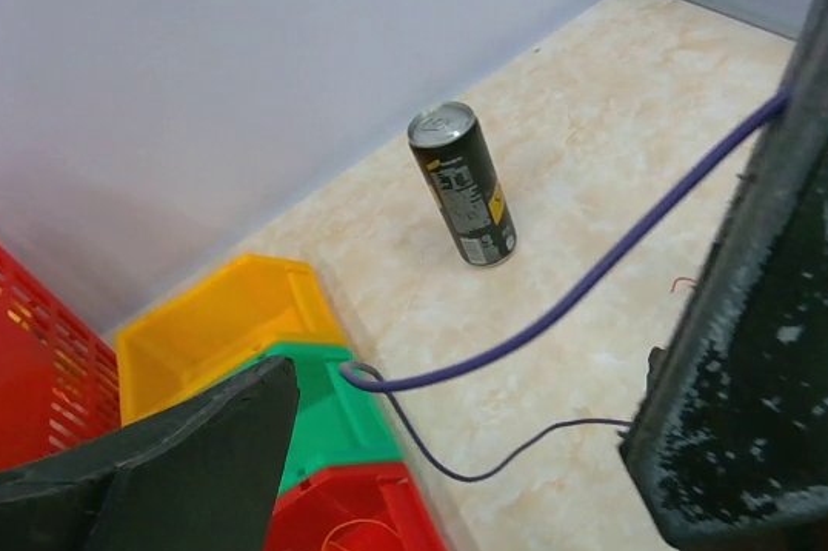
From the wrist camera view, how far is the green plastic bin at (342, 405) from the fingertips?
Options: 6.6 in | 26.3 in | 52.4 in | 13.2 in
13.2 in
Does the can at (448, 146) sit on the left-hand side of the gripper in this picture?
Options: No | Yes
Yes
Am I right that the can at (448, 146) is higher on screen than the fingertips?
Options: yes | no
yes
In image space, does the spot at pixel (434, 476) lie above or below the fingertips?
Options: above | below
below
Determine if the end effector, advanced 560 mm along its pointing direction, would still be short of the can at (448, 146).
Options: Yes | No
No
